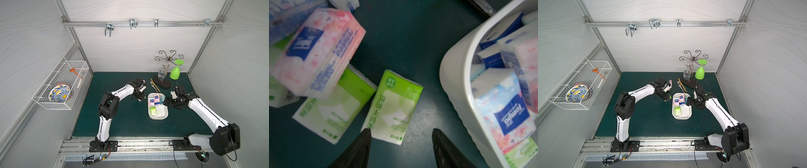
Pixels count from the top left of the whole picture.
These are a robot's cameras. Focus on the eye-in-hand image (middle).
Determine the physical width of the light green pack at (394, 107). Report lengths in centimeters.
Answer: 5.0 cm
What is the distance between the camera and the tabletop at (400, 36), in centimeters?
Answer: 12.9 cm
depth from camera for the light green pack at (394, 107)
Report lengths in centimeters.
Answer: 11.1 cm
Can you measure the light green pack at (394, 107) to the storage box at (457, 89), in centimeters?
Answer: 6.8 cm
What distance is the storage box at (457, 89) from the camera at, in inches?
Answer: 3.5 in
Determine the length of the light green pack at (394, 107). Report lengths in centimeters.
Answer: 7.4 cm
